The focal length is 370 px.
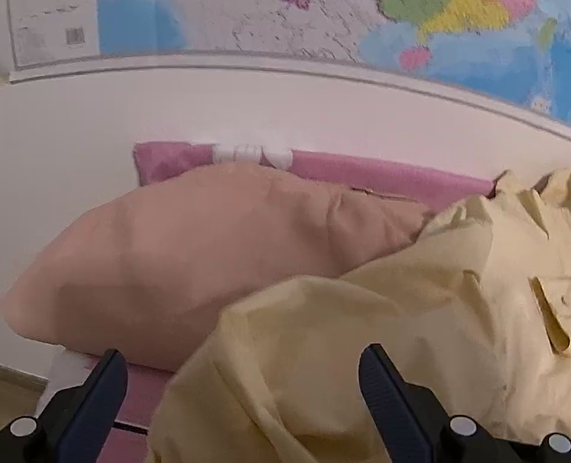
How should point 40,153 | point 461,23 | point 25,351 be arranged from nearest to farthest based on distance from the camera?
1. point 461,23
2. point 40,153
3. point 25,351

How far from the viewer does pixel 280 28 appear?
0.344m

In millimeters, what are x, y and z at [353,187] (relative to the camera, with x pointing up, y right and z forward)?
(50, 78, 416)

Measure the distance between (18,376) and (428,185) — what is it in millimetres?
1116

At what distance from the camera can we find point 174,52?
0.356 metres

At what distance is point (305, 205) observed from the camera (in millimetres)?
327

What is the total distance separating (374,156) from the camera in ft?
1.392

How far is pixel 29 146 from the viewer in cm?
41.2

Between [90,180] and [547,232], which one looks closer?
[547,232]

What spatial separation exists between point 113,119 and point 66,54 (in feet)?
0.344

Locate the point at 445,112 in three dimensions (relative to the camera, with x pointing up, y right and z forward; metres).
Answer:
(0.138, 0.188, 0.389)

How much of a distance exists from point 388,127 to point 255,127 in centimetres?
15.2

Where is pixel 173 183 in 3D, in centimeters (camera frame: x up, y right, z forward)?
(5.1, -11.5, 36.8)

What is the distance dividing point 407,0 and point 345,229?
255 millimetres

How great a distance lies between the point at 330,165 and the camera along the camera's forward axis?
0.419 m

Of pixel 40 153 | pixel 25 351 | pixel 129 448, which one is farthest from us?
pixel 25 351

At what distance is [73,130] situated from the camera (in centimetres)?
40.3

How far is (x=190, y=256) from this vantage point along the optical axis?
253 mm

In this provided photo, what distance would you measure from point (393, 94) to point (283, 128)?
0.131m

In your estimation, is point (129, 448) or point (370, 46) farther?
point (370, 46)

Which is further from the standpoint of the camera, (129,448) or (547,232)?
(547,232)

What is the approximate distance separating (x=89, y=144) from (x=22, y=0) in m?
0.219

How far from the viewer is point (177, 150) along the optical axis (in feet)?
1.350
